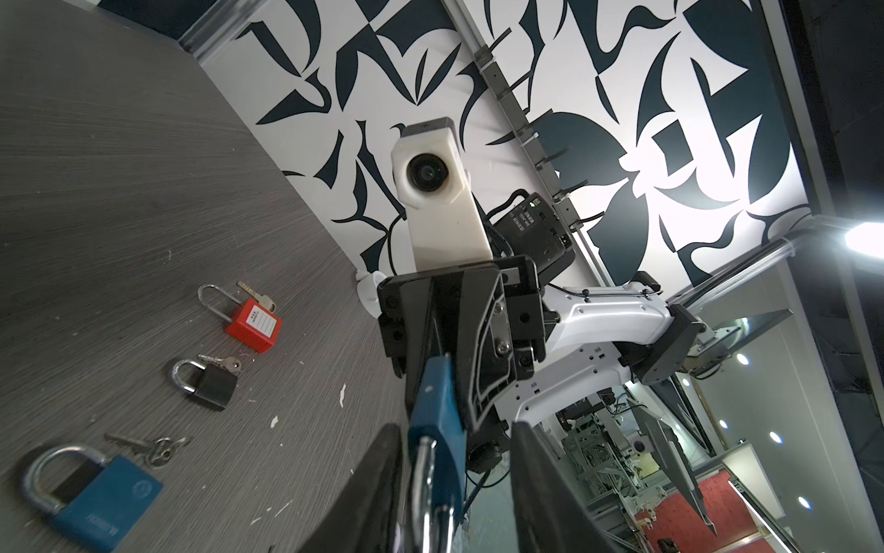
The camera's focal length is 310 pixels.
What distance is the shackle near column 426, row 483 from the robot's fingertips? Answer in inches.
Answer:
0.6
